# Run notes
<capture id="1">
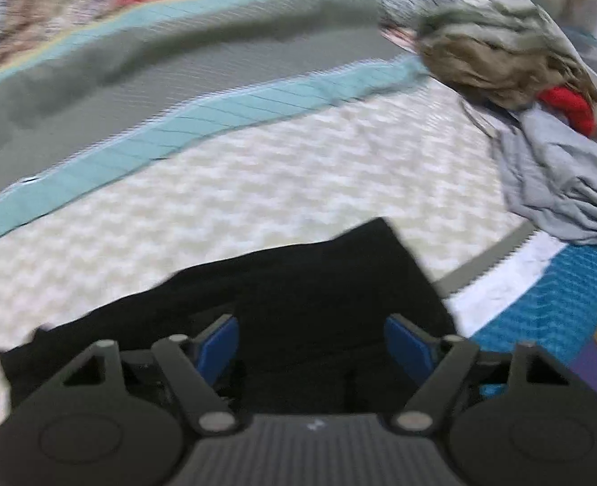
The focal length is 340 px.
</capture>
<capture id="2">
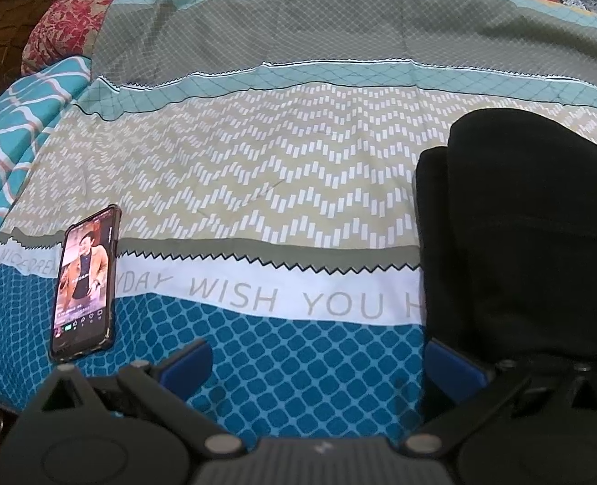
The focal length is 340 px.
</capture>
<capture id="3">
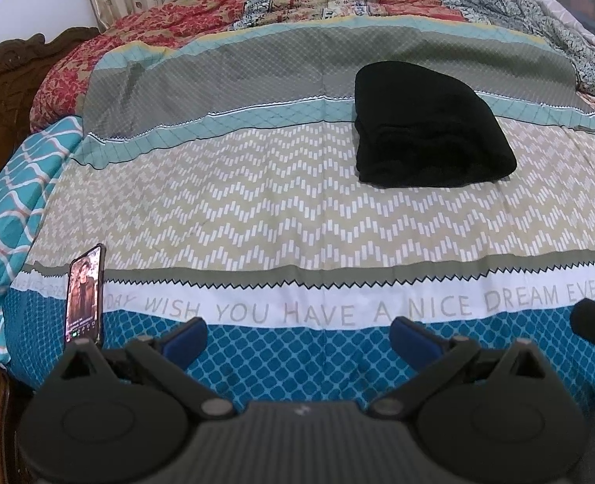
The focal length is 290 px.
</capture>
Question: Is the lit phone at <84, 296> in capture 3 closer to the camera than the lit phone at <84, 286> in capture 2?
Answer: No

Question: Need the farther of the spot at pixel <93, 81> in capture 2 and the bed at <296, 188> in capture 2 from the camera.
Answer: The spot at pixel <93, 81> in capture 2

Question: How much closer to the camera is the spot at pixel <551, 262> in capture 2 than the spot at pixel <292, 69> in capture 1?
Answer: 34.4 cm

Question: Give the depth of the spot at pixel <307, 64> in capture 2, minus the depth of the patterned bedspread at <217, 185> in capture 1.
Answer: 13.2 cm

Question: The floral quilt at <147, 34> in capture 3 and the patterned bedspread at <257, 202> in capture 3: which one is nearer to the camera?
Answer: The patterned bedspread

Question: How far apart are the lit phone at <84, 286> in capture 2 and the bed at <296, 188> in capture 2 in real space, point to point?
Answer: 21.5 cm

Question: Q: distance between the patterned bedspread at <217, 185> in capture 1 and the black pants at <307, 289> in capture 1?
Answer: 16.8 cm

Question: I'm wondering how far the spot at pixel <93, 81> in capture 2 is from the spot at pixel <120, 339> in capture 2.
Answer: 61.4 cm

